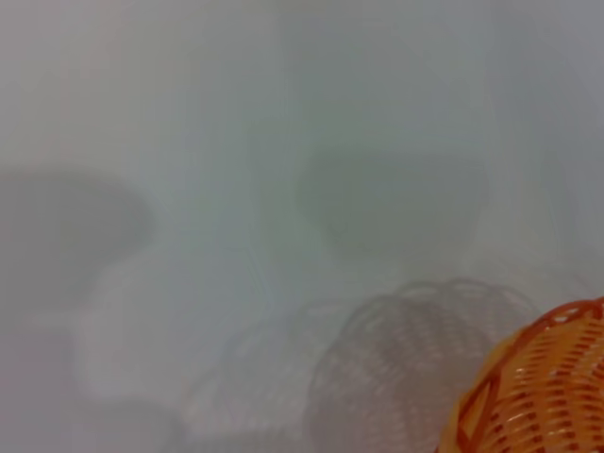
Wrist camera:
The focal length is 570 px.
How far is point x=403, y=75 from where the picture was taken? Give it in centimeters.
31.1 cm.
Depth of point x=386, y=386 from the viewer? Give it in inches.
Point x=386, y=386 sits about 10.0 in away.
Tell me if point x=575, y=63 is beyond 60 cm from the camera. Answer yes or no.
No
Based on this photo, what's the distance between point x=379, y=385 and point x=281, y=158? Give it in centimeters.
Somewhere around 11.0 cm.
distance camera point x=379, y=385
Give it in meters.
It's 0.253 m away.
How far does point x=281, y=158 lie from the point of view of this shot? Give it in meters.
Somewhere near 0.262 m.
